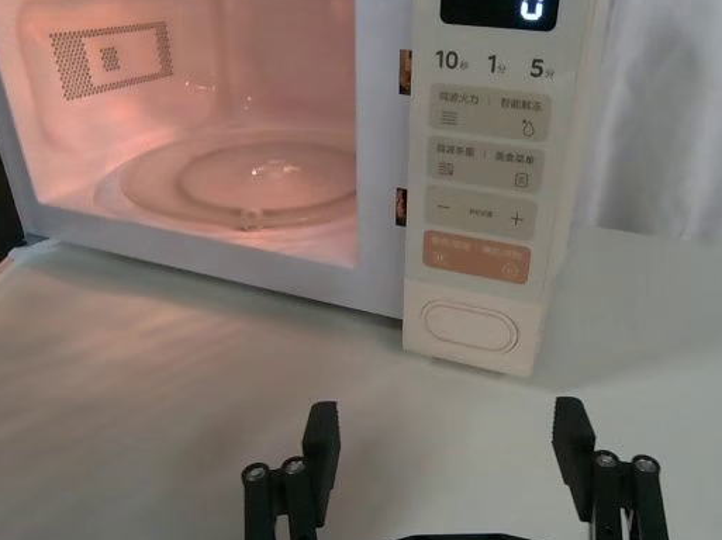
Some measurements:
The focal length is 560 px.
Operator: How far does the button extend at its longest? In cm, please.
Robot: Estimated 5.7 cm.
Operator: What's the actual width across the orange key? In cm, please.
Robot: Around 2.2 cm across.
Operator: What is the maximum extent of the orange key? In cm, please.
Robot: 5.8 cm or so.
